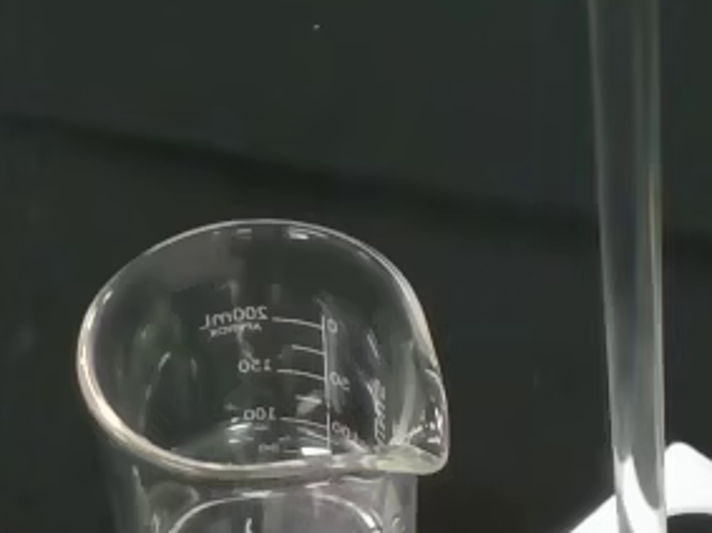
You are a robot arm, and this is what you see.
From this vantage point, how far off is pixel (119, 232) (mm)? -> around 459 mm
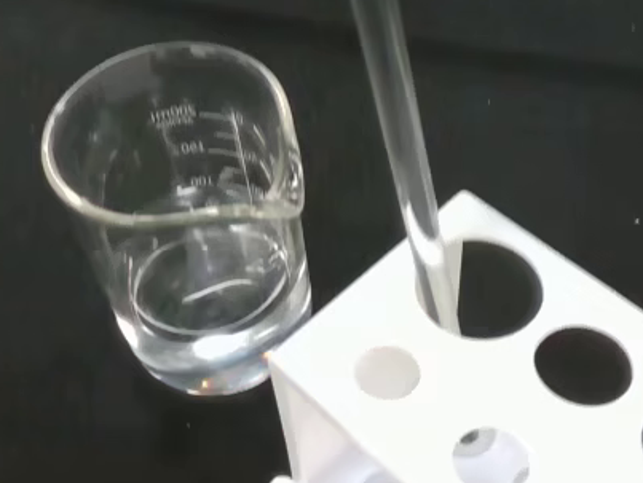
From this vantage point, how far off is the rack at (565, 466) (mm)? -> around 209 mm
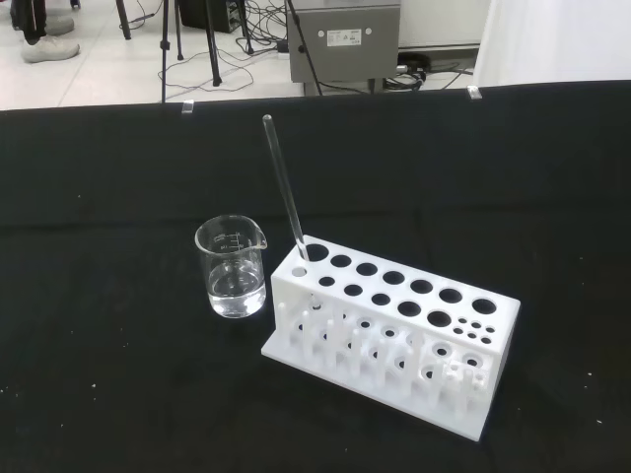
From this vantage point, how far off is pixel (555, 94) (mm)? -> around 1052 mm
